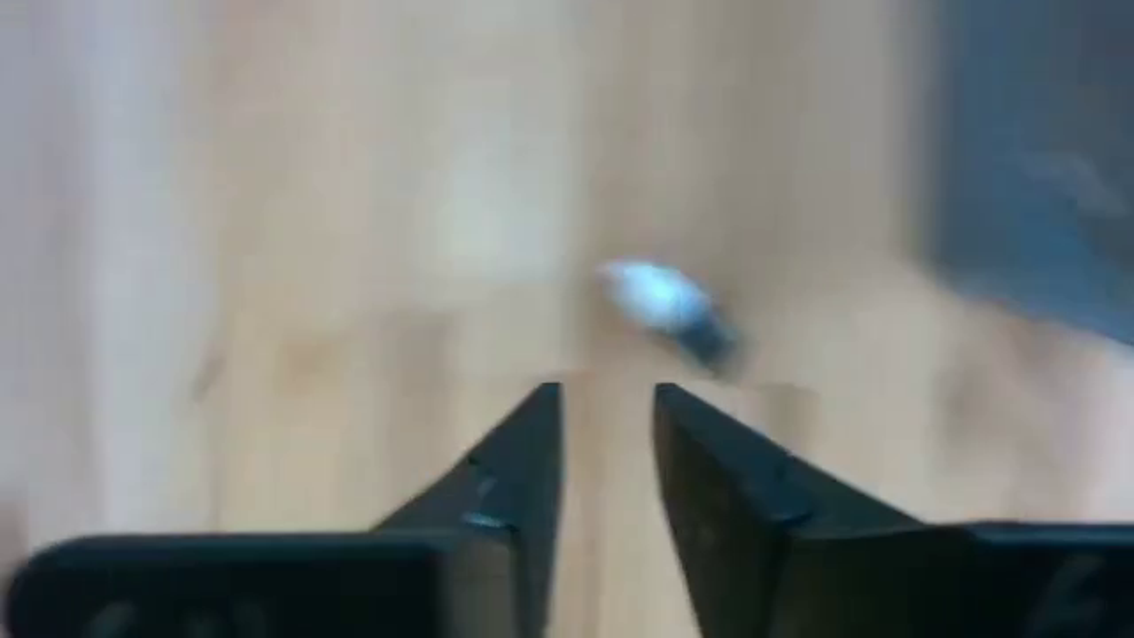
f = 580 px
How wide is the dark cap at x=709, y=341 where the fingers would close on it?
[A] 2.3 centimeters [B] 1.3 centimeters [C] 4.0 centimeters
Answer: [A] 2.3 centimeters
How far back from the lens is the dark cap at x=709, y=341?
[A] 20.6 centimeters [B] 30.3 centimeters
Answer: [A] 20.6 centimeters
